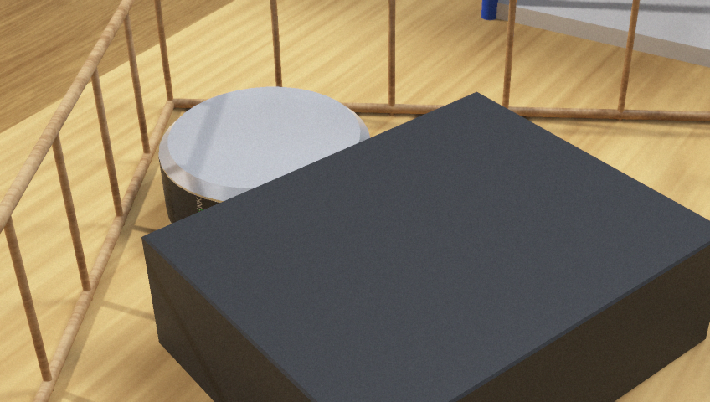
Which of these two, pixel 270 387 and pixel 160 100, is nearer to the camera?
pixel 270 387

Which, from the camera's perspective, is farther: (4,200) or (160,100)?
(160,100)

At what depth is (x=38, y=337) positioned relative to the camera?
0.35 meters

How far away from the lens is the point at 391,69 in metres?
0.49

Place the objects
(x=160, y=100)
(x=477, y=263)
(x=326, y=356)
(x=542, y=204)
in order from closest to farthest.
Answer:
1. (x=326, y=356)
2. (x=477, y=263)
3. (x=542, y=204)
4. (x=160, y=100)

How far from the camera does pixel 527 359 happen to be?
306mm

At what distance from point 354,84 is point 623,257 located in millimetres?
225

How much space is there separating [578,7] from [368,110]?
14.8cm

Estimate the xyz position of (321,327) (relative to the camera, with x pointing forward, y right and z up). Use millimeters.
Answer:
(316, -10, -37)

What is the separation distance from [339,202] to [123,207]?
0.12m

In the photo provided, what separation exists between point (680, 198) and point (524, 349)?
173 millimetres

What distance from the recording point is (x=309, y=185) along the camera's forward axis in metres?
0.38

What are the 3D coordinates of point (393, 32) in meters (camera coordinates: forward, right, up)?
(0.484, 0.018, 0.076)

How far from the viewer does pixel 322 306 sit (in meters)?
0.32

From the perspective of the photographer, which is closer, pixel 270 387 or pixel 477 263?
pixel 270 387

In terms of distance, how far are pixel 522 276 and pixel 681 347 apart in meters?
0.07

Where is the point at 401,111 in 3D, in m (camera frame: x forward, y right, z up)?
(0.507, 0.022, 0.042)

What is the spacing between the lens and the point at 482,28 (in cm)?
58.2

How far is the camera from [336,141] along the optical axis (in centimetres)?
42.5

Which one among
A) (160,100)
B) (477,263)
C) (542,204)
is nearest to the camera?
(477,263)

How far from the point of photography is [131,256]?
1.393ft

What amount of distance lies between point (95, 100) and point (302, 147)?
0.265 feet

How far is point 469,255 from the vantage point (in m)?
0.34
